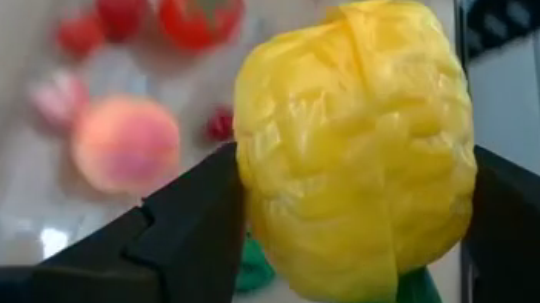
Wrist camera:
Prompt: If the image were wrongly displayed as its mirror image, which way would one look from the yellow fruit at [354, 106] to find the tomato at [200, 3], left or right?
a. right
b. left
Response: a. right

Prompt: Suppose the yellow fruit at [354, 106] and the tomato at [200, 3] were aligned directly in front of the lens, one behind the other. Which would be hidden, the tomato at [200, 3] or the yellow fruit at [354, 106]?
a. the tomato
b. the yellow fruit
Response: a. the tomato

Prompt: Which half, top or bottom, does the yellow fruit at [354, 106] occupy after the frame is given a three-quarter turn clockwise?
a. bottom
b. top
Response: b. top

